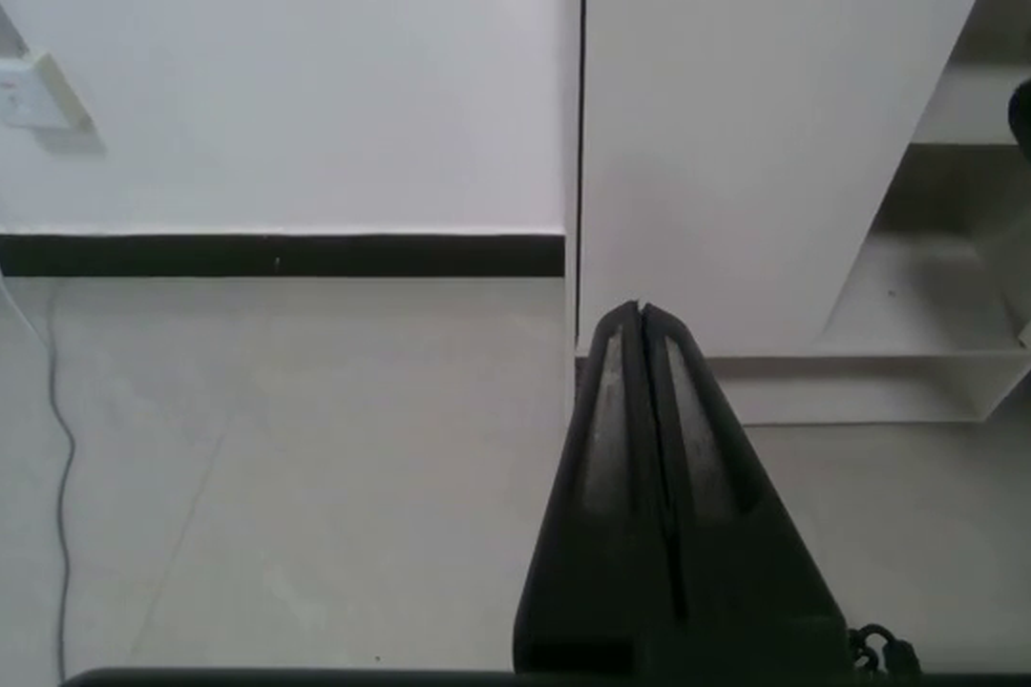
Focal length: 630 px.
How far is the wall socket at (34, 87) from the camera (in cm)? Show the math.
Physical size ≈ 7.2 cm
Opposite edges: (34, 54), (34, 126)
Size in the image = 126 - 54 = 72 px
Depth = focal length · physical size / size in the image = 630 · 7.2 / 72 = 63.0 cm
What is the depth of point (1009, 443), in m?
0.701
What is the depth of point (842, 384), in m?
0.708
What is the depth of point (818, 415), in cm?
70.2
